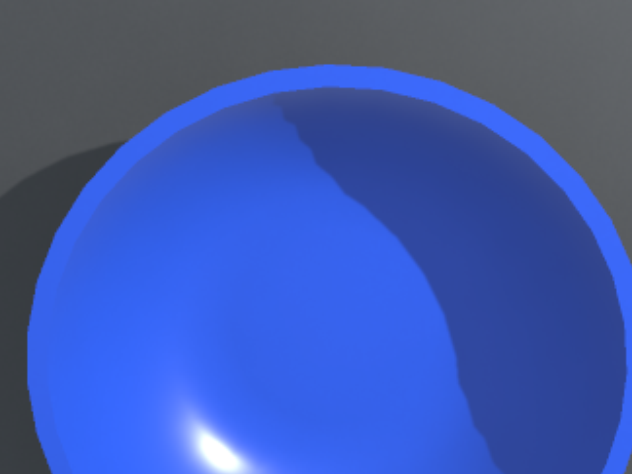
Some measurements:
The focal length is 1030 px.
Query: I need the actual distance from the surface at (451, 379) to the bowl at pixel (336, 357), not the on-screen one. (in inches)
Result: 0.8 inches.
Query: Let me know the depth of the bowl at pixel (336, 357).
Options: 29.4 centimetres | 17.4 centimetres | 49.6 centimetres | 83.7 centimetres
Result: 17.4 centimetres
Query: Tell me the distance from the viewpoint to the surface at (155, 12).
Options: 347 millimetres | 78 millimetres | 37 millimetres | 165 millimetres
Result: 165 millimetres
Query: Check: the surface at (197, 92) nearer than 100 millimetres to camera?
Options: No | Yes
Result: No
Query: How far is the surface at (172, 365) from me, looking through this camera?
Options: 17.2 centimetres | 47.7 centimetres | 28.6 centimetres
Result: 17.2 centimetres
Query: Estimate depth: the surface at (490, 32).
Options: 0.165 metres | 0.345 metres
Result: 0.165 metres
